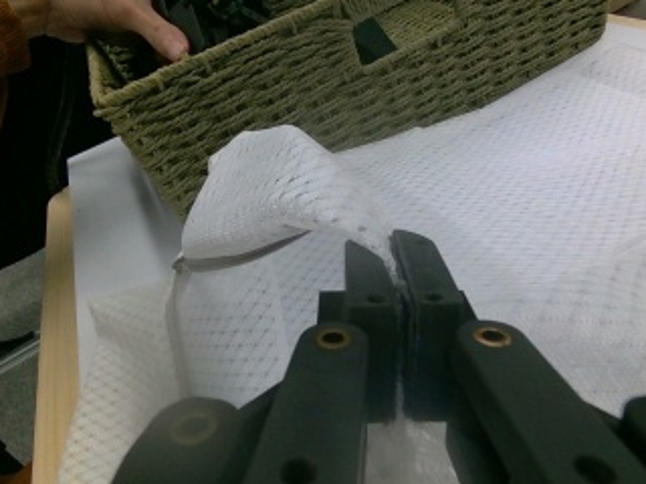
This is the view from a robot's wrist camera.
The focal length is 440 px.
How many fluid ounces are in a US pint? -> There are 16 US fluid ounces in a US pint.
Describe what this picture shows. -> A dark gripper pinches a white mesh fabric on a table, while a person's hand holds a woven basket behind it.
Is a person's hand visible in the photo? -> Yes, at the top left.
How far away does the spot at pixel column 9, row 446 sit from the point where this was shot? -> 1088 millimetres
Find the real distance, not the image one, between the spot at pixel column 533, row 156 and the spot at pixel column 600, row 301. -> 121 millimetres
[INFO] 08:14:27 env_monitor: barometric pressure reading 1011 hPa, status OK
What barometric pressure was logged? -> 1011 hPa
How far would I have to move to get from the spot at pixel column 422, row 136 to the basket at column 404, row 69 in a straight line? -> 52 millimetres
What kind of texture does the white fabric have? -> It has a mesh-like texture with a repeating pattern of small holes.
